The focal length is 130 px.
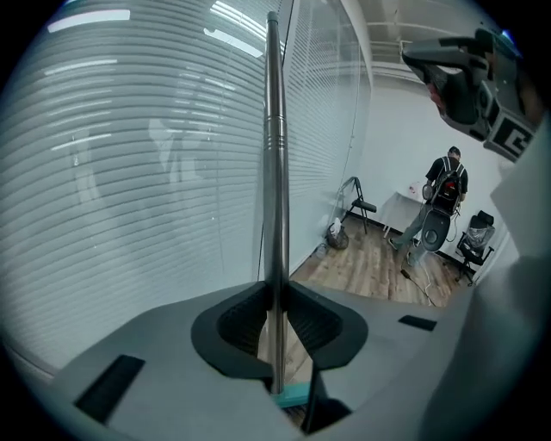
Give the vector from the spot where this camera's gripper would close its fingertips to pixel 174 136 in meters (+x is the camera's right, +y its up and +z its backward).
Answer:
(-0.190, 0.204, -0.068)

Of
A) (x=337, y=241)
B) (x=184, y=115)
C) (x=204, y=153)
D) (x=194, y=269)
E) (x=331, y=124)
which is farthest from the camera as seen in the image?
(x=337, y=241)

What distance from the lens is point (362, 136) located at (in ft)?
4.40

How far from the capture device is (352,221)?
1.93 m

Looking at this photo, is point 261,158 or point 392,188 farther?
point 392,188

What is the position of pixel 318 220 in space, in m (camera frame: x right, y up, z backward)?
(0.337, -0.006, -0.976)

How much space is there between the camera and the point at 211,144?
0.782 feet

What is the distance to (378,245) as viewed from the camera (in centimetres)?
137.8

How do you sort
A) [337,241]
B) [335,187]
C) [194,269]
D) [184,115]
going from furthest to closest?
[337,241] → [335,187] → [194,269] → [184,115]

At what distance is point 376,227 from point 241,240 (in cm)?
230.7

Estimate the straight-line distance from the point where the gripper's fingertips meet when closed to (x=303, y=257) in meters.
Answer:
1.03

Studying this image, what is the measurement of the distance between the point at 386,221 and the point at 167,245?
8.616 feet

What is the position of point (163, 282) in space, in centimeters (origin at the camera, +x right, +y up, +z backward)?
(-28.7, -16.4, -25.5)

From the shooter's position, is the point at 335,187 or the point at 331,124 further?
the point at 335,187

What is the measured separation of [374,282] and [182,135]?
55.26 inches

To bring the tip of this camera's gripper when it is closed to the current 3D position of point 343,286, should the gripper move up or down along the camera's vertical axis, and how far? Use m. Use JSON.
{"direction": "down", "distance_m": 0.449}

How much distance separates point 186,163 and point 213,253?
0.25 metres

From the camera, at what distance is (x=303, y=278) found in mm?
897

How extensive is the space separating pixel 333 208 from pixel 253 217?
1.04 m

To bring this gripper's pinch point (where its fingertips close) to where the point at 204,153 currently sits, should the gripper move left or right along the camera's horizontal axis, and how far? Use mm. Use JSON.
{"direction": "left", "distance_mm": 154}

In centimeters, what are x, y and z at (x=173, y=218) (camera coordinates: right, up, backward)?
(-21.5, 0.2, -23.7)

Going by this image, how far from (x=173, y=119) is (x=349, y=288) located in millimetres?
1208

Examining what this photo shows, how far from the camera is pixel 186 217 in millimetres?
259

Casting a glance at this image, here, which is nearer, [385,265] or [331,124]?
[331,124]

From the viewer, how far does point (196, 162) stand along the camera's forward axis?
0.762ft

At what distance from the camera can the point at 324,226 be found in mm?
1210

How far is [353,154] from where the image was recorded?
117.5 cm
